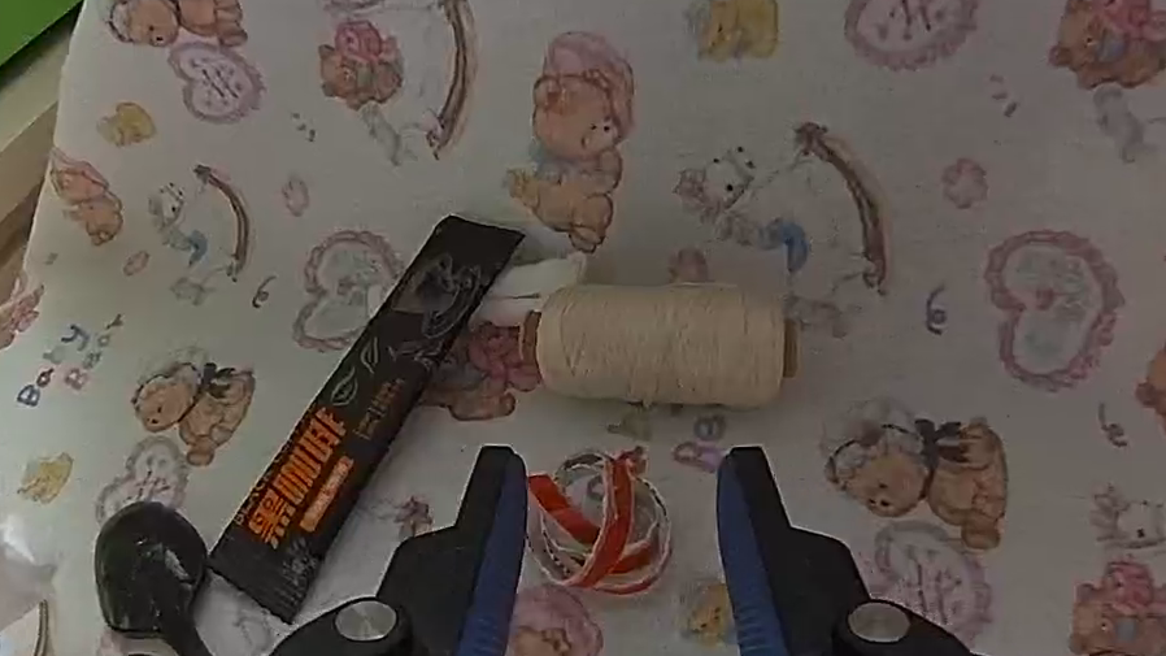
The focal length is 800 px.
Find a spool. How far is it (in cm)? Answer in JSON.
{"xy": [719, 347], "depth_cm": 15.2}
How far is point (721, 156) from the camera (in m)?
0.170
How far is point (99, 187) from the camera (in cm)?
21.4
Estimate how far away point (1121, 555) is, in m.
0.127
